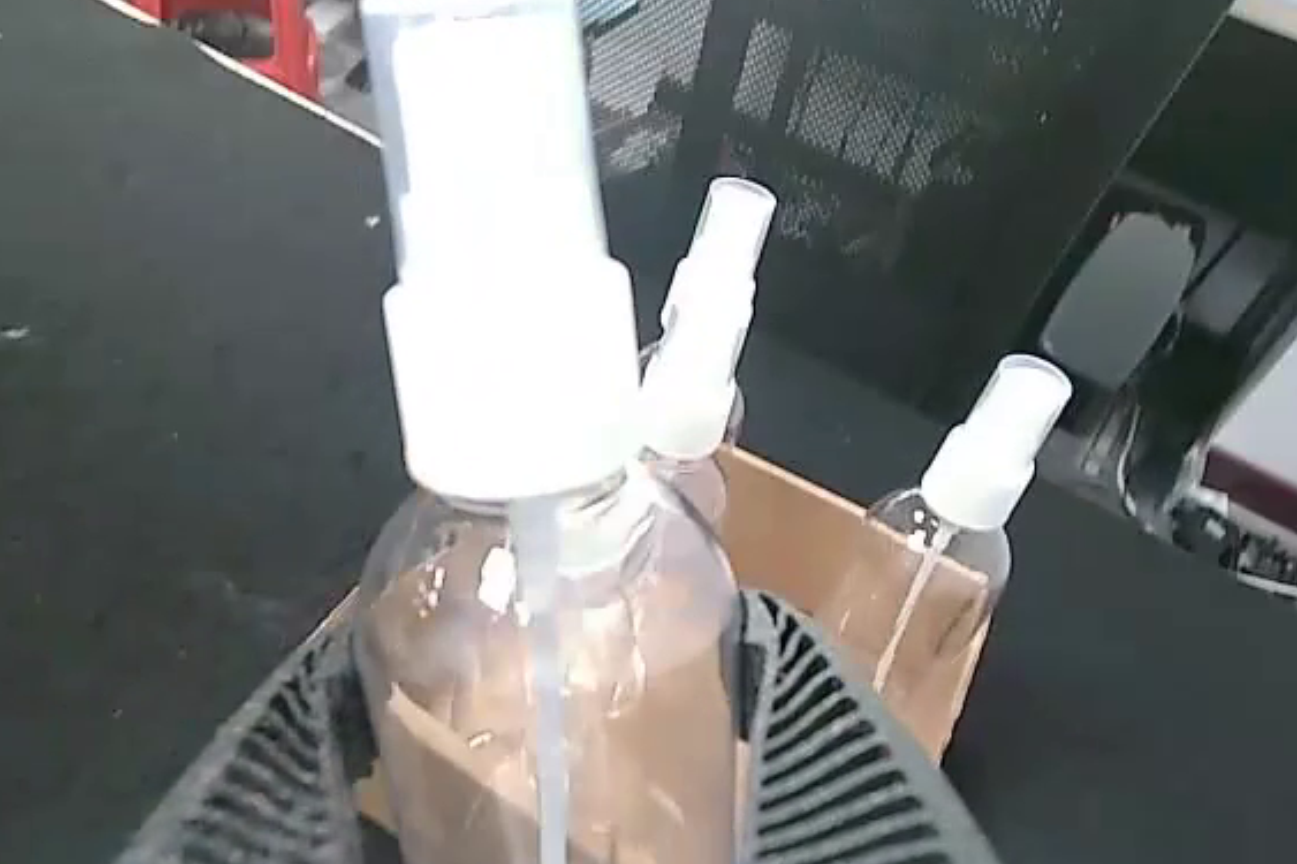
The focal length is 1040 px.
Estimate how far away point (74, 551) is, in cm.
33.6
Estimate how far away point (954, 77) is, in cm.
57.1
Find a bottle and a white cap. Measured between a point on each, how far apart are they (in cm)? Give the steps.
Bottle: at (920, 590), depth ~ 28.5 cm
White cap: at (980, 473), depth ~ 26.0 cm
Difference in the image plane ~ 3.3 cm
Depth difference = 28.5 - 26.0 = 2.5 cm
Straight-line distance = sqrt(difference in the image plane**2 + depth difference**2) = sqrt(3.3**2 + 2.5**2) = 4.1 cm
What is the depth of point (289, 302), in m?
0.449
